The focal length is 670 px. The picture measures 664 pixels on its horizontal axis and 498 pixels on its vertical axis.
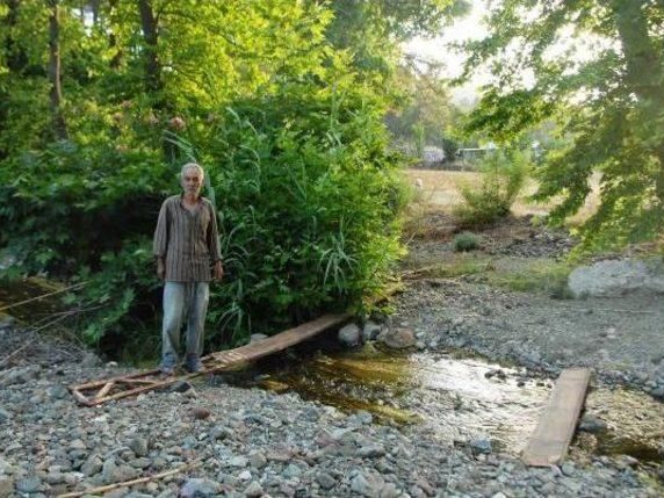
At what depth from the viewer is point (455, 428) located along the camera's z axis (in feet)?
19.7

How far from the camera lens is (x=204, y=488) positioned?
4125 millimetres

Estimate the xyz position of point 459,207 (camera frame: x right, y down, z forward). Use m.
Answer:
(3.16, -1.04, 16.72)

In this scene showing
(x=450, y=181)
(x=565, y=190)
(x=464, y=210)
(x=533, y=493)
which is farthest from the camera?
(x=450, y=181)

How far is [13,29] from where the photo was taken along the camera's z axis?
11972 millimetres

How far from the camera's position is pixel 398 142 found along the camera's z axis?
24.8m

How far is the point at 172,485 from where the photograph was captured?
4.21 m

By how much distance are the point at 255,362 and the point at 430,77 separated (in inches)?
630

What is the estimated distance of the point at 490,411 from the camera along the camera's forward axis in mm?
6446

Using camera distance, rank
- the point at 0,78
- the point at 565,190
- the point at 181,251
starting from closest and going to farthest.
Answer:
the point at 181,251 → the point at 565,190 → the point at 0,78

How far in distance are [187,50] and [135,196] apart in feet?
10.9

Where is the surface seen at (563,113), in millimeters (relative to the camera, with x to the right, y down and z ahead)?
(3469, -2035, 10099)

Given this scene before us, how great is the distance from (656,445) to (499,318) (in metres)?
3.76

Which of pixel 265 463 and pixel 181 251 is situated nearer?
pixel 265 463

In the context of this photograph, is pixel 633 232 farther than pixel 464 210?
No

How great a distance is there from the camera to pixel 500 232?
15.2 metres

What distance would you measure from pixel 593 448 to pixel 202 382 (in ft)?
12.1

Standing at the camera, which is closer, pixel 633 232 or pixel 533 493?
pixel 533 493

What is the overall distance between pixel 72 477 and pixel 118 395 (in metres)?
1.62

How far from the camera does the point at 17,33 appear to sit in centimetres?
1176

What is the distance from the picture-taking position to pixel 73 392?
5790 millimetres

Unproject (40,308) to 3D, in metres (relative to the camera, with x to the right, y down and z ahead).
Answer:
(-4.19, 0.85, 9.59)

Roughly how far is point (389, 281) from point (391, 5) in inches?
423
